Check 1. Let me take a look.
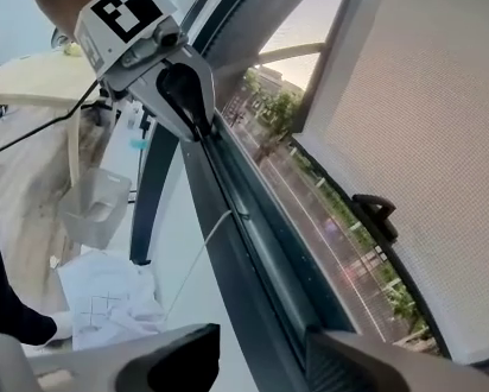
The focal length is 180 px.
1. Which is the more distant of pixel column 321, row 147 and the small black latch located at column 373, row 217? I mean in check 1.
Pixel column 321, row 147.
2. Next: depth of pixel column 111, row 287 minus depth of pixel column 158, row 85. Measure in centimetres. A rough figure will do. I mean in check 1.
Around 38 centimetres.
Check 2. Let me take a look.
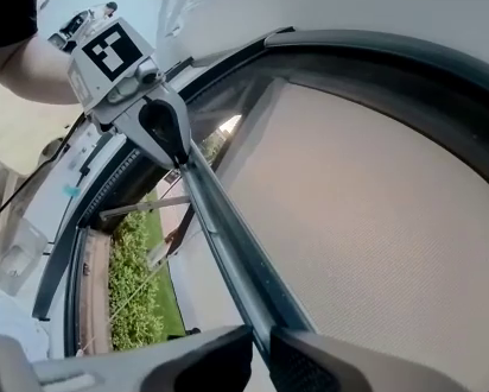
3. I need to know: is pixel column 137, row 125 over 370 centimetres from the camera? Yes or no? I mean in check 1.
No.
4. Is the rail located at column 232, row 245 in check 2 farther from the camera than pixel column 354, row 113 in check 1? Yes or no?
No.
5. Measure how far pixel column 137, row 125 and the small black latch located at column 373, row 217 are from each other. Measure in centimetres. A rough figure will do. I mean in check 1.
Around 244 centimetres.
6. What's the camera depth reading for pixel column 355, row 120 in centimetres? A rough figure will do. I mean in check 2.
Around 32 centimetres.
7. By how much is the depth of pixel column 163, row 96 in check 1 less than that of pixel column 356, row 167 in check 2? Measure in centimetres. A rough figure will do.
9 centimetres.
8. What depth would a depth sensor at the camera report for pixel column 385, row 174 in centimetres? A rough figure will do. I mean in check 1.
Around 34 centimetres.
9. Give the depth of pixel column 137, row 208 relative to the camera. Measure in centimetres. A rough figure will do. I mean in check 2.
Around 56 centimetres.
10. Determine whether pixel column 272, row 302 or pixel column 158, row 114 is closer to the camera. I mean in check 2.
Pixel column 272, row 302.
